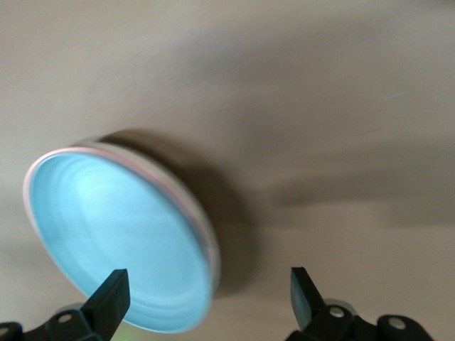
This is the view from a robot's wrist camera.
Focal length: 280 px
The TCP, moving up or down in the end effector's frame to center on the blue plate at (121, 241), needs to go 21 millimeters down.
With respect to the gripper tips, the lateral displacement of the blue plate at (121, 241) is 95 millimeters left.
